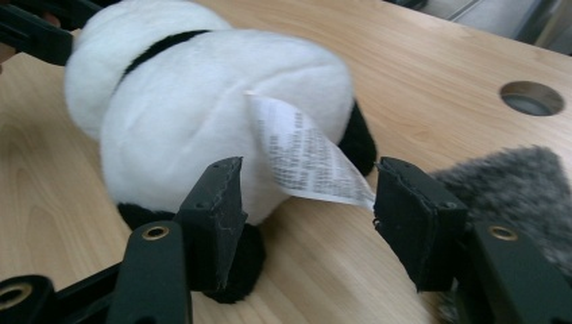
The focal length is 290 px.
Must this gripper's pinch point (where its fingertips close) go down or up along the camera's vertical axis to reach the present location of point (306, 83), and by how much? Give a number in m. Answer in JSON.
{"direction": "up", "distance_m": 0.046}

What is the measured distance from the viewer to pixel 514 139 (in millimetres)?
238

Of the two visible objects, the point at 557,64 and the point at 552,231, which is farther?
the point at 557,64

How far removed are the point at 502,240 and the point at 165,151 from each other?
0.426 feet

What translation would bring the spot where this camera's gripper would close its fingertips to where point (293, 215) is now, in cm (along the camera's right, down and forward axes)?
(-0.3, 3.3, 10.5)

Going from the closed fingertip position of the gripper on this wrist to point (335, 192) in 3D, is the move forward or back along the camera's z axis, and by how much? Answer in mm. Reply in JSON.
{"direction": "forward", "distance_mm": 24}

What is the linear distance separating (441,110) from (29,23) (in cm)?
31.7

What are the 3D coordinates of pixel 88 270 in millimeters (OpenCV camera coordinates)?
(-140, 77, 207)

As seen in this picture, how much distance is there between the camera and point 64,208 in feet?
0.80

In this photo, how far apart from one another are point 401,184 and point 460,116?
0.721ft

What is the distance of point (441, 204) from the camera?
0.07 metres

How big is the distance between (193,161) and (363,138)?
0.11m

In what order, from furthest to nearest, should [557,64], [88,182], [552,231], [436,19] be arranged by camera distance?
[436,19] → [557,64] → [88,182] → [552,231]

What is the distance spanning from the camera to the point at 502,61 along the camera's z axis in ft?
0.99

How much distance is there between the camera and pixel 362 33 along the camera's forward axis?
364 mm

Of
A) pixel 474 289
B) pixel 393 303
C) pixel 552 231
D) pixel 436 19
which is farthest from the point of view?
pixel 436 19

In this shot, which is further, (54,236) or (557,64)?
(557,64)

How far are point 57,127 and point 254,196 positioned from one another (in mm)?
285

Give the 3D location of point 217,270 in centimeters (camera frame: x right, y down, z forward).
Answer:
(-1.6, 2.6, 7.1)

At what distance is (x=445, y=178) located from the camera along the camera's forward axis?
16.3 cm

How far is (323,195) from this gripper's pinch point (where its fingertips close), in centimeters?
2.7

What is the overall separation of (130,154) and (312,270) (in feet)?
0.42

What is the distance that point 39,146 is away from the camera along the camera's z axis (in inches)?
11.68

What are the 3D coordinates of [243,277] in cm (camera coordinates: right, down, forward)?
(-2.4, 6.7, 17.0)

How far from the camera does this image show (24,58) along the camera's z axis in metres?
0.42

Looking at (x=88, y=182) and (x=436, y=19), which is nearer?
(x=88, y=182)

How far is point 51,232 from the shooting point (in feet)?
0.76
